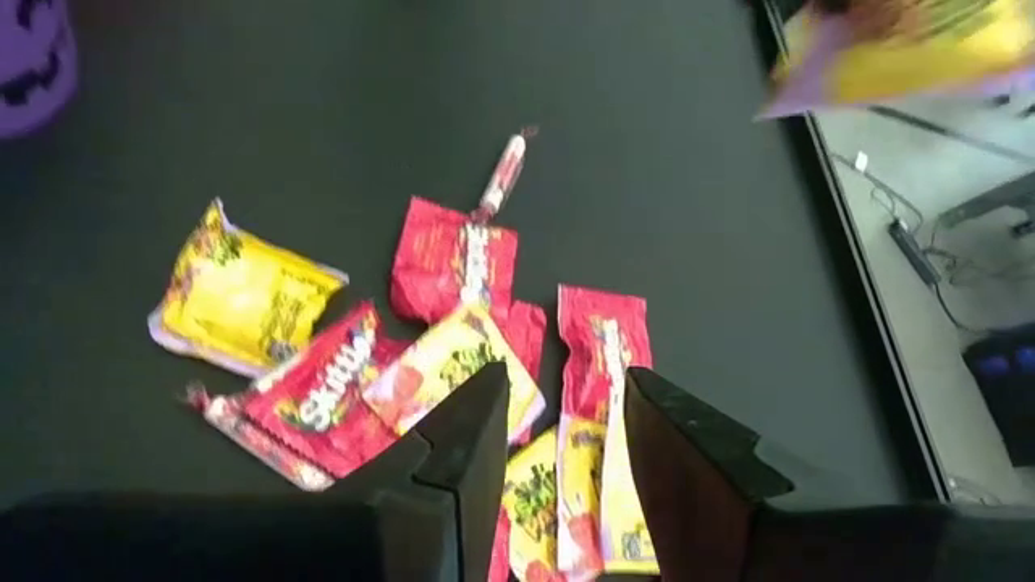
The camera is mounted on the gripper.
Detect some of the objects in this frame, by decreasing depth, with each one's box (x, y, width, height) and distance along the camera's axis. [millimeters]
1. black power adapter: [888, 220, 53, 68]; 2104 mm
2. red skittles candy bag: [390, 197, 128, 128]; 314 mm
3. yellow candy packet: [556, 412, 50, 168]; 299 mm
4. yellow candy packet: [503, 428, 53, 154]; 281 mm
5. yellow candy packet: [362, 304, 183, 137]; 279 mm
6. yellow candy packet: [149, 199, 199, 178]; 252 mm
7. red skittles candy bag: [244, 301, 162, 178]; 243 mm
8. purple pumpkin bucket: [0, 0, 78, 139]; 230 mm
9. yellow candy packet: [760, 0, 275, 118]; 169 mm

